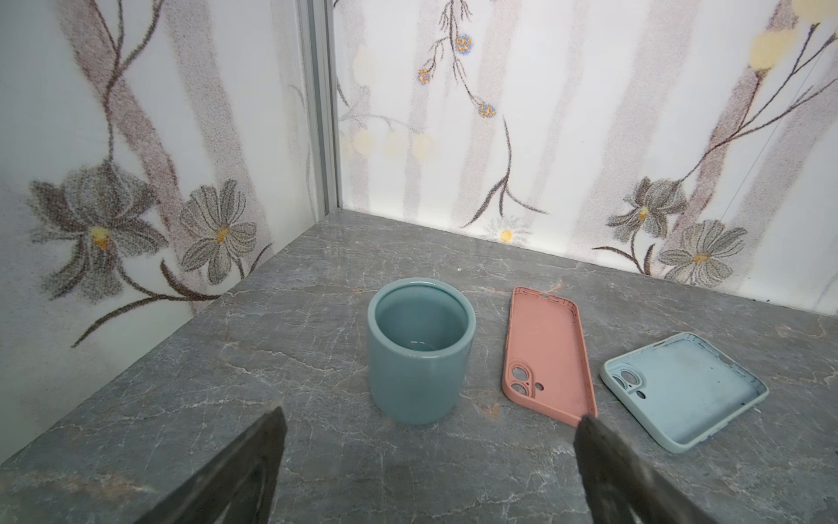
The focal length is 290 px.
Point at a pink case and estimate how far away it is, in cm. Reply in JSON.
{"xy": [545, 341], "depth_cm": 29.6}
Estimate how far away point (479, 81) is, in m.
0.413
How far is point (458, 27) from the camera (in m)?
0.390
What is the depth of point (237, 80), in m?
0.323
